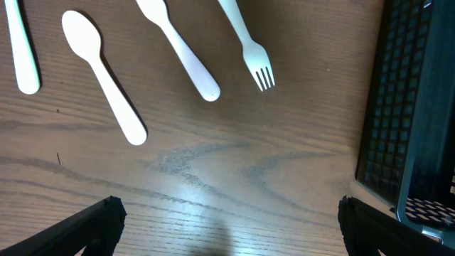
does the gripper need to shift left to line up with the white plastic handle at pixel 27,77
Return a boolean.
True
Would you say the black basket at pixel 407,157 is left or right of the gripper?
Right!
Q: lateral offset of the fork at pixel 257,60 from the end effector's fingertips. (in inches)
Estimate: 1.2 inches right.
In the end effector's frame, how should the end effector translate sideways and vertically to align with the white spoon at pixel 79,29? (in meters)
The in-plane displacement from the gripper axis to the white spoon at pixel 79,29 amounts to 0.167 meters left and 0.059 meters up.
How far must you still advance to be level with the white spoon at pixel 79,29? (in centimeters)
About 20.6 centimeters.
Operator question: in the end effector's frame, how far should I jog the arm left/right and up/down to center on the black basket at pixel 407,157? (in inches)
The gripper should go 6.0 inches right and 1.4 inches down.
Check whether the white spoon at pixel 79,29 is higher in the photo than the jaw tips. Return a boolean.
True.
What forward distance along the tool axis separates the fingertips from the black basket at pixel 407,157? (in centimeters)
9.4 centimeters.
